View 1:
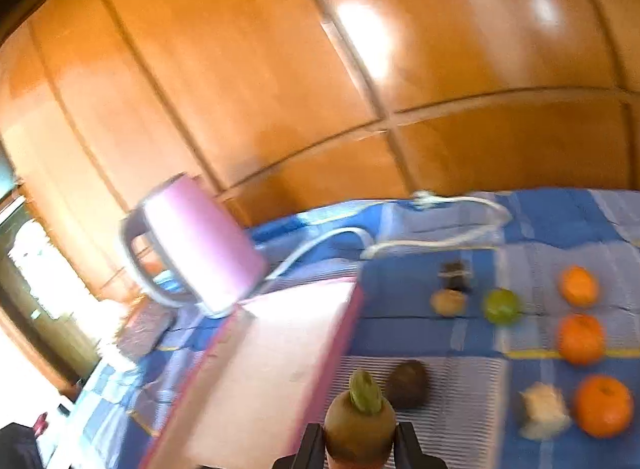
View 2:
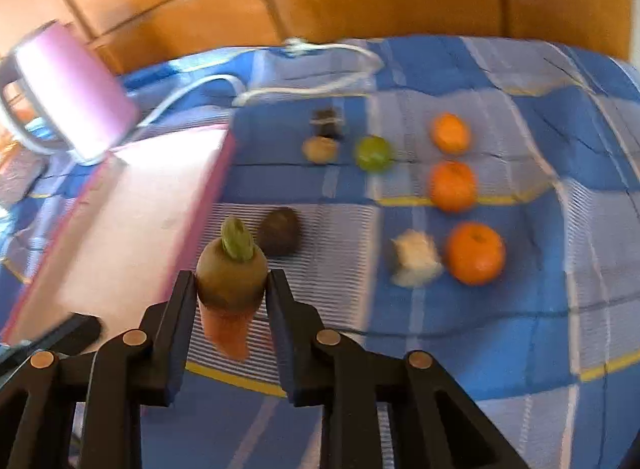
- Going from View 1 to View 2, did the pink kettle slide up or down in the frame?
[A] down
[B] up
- B
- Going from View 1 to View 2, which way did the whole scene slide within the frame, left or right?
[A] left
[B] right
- A
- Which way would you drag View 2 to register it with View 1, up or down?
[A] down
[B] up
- A
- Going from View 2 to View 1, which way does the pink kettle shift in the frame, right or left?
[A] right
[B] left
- A
